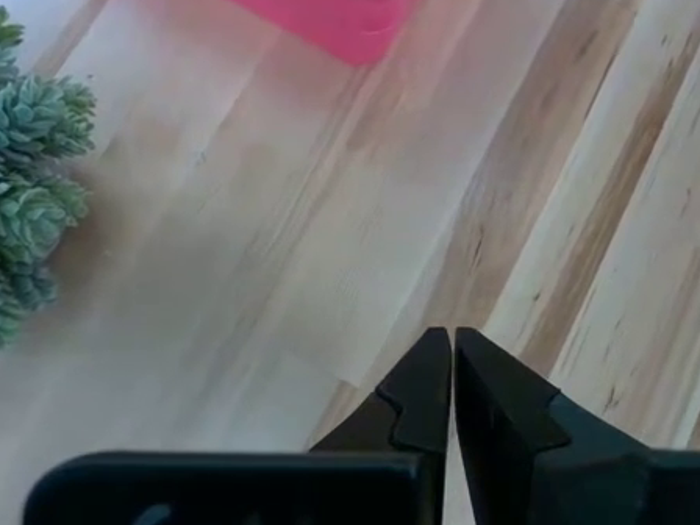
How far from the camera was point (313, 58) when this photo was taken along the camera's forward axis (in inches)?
11.47

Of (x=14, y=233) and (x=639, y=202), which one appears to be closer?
(x=14, y=233)

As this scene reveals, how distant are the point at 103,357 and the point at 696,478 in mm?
282

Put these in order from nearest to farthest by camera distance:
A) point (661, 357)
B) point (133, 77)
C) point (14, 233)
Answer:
1. point (14, 233)
2. point (661, 357)
3. point (133, 77)

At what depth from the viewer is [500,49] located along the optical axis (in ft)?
0.955

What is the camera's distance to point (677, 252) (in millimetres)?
274

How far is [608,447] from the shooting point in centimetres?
5.7

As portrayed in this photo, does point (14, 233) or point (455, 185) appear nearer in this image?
point (14, 233)

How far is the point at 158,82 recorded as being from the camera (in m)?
0.290

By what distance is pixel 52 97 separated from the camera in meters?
0.189

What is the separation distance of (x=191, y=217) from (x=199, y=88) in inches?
2.86

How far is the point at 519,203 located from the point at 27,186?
22.6 centimetres

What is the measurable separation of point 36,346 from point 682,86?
0.390 metres

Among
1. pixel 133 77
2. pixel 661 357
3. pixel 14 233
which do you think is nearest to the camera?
pixel 14 233

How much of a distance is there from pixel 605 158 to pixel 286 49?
0.195m

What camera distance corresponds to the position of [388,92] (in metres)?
0.288

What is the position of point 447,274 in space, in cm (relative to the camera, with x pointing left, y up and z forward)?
(-5.4, -0.6, 27.5)

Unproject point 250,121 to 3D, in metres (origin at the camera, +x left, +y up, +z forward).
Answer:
(0.053, 0.078, 0.287)

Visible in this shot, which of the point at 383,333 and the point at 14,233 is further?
the point at 383,333

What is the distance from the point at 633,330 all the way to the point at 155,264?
10.37 inches

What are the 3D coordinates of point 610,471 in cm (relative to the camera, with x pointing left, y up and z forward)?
(-2.2, -1.8, 4.0)

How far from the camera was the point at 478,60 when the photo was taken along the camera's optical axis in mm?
290

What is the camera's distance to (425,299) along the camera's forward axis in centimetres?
27.3
